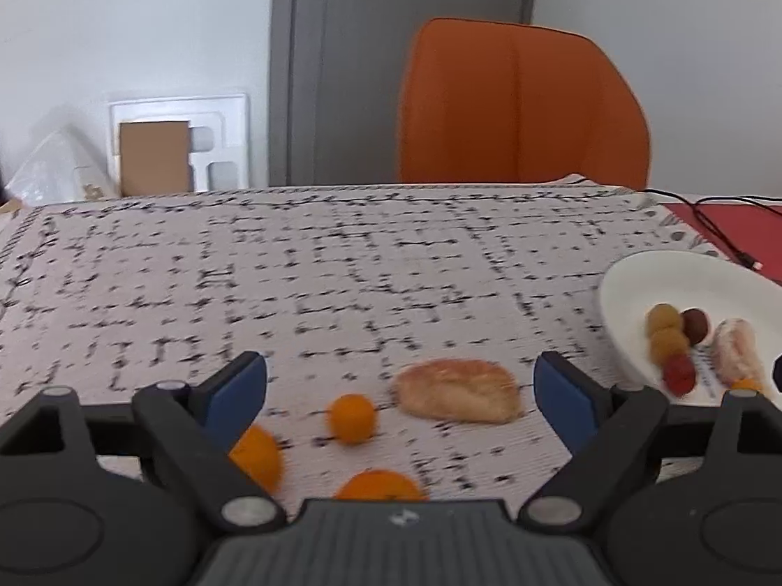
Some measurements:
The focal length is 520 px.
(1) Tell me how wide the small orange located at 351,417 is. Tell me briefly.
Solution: Around 24 mm across.
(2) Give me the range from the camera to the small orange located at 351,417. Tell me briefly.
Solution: 238 mm.
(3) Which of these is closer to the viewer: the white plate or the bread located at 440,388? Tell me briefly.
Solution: The nearer one is the bread.
